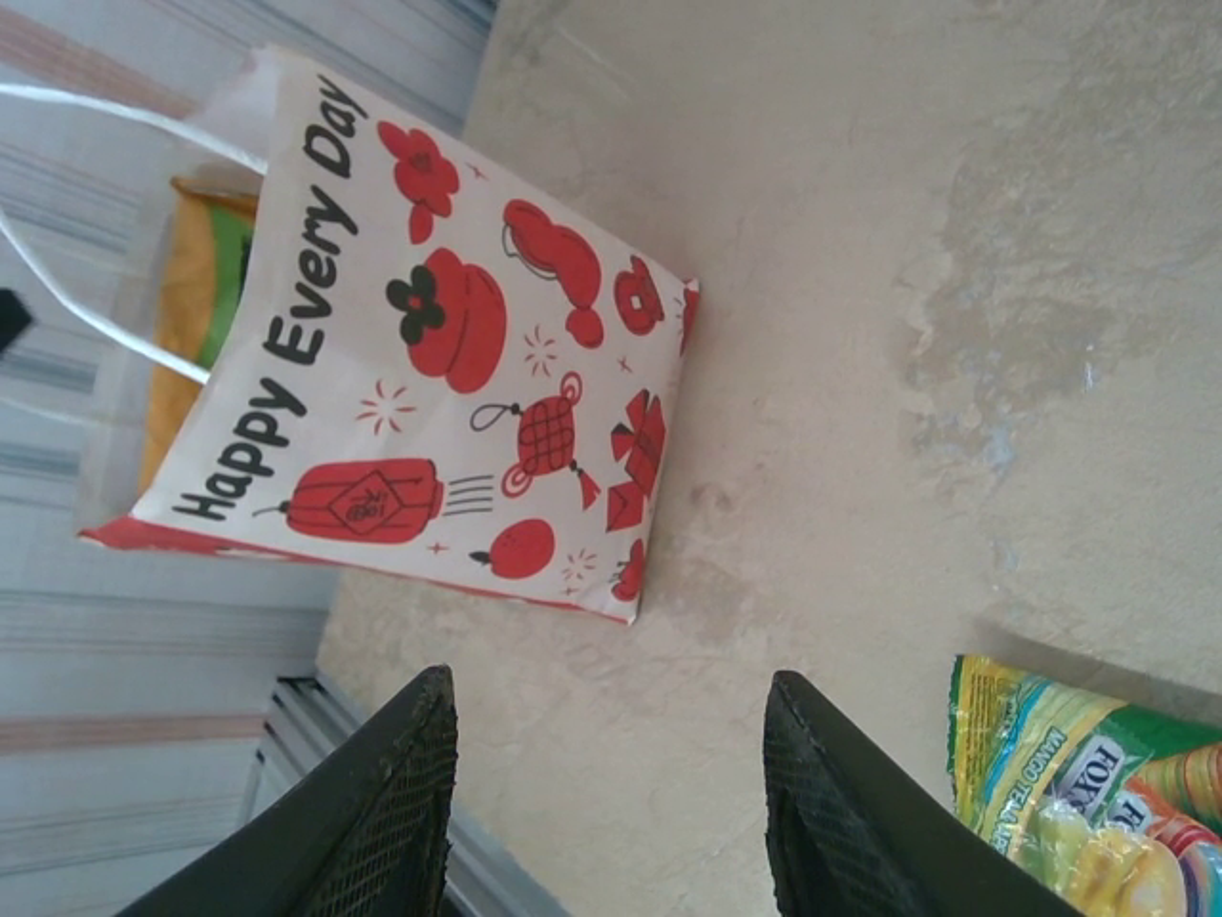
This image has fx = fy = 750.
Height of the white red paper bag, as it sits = 255 mm.
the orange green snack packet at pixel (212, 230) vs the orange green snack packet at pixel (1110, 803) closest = The orange green snack packet at pixel (1110, 803).
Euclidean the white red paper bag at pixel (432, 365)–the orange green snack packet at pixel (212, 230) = 137 mm.
